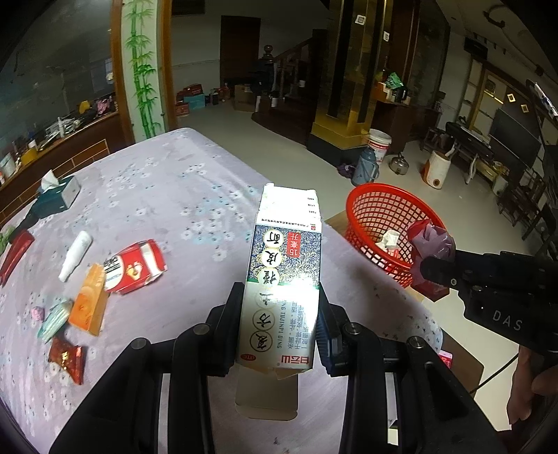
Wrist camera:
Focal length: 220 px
Looking through the camera, pixel 184,105 is about 324.2 cm away.
Looking through the camera, pixel 123,107 is about 71.1 cm away.
Looking through the camera, pixel 360,339 is about 6.9 cm away.
Looking through the camera, pixel 344,186 is about 180.8 cm away.
Looking through the camera, pixel 225,320 is about 8.1 cm away.
